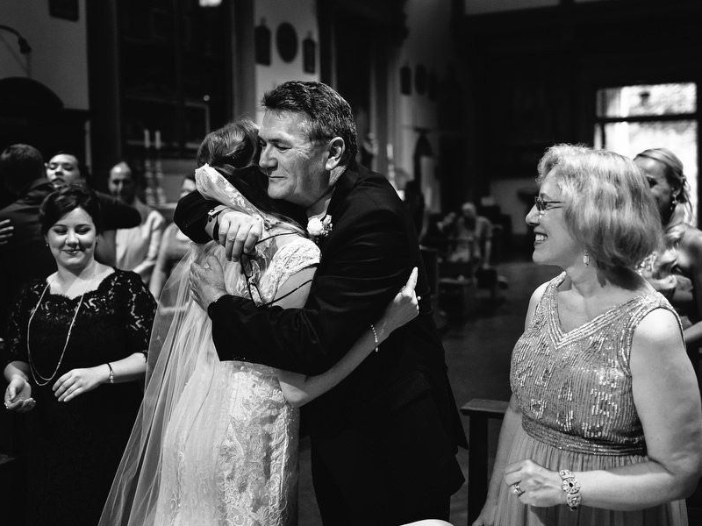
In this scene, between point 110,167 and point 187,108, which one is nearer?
point 110,167

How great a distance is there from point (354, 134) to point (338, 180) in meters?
0.12

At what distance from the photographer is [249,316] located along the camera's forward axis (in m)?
1.65

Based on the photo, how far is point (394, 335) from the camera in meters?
1.85

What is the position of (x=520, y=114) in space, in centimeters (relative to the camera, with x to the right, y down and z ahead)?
(378, -331, 1657)

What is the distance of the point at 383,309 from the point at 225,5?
29.6ft

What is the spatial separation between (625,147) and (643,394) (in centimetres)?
1545

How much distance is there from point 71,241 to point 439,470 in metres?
1.46

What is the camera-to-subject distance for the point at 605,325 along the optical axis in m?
1.52

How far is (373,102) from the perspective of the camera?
13.6 m

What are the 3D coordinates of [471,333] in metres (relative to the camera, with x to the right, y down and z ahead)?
(1.18, 0.69, 7.31)

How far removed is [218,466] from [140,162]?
7.19 meters

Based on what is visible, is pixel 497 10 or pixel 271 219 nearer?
pixel 271 219

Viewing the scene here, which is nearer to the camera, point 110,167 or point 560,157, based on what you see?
point 560,157

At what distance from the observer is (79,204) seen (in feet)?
8.44

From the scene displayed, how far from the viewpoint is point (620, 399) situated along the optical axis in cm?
149

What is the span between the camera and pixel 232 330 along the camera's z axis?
5.45 ft

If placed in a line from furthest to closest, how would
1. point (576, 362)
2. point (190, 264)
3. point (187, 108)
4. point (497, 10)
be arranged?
point (497, 10), point (187, 108), point (190, 264), point (576, 362)

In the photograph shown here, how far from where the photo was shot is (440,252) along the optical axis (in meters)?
9.61

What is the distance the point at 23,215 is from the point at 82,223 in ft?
5.07

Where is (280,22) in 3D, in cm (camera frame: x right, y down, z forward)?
(-102, -349, 1084)

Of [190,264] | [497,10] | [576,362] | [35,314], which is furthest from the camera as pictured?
[497,10]

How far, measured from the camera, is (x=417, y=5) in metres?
14.4
